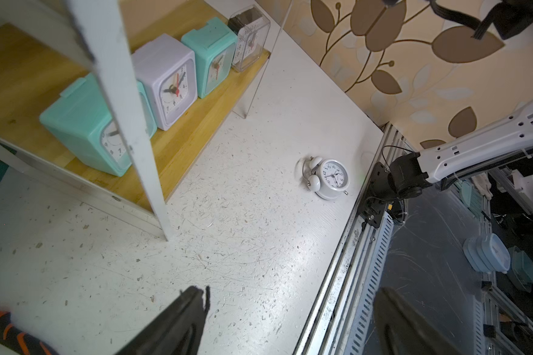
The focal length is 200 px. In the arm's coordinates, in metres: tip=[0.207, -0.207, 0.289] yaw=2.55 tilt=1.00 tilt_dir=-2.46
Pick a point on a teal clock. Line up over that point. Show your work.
Teal clock: pixel (77, 119)
Where the gripper would land: (215, 293)
Offset right in the image: about -0.130 m
Offset up in the image: about 0.098 m
Image right, in the arm's axes = (cos(yaw), sin(yaw)) = (cos(2.55), sin(2.55)) = (-0.830, 0.558)
Image up, in the arm's axes = (-sin(yaw), cos(yaw)) = (-0.558, -0.830)
Move = offset right * image right + offset up * image up = -0.130 * (-0.830, 0.558) + 0.098 * (-0.558, -0.830) = (0.053, -0.154) m
Target = tip + move = (0.207, -0.207) + (0.053, -0.154) = (0.260, -0.361) m
Length of the move = sqrt(0.053^2 + (-0.154)^2) = 0.163 m
Lined up before moving (within 0.02 m)? 0.163 >= 0.02, so no
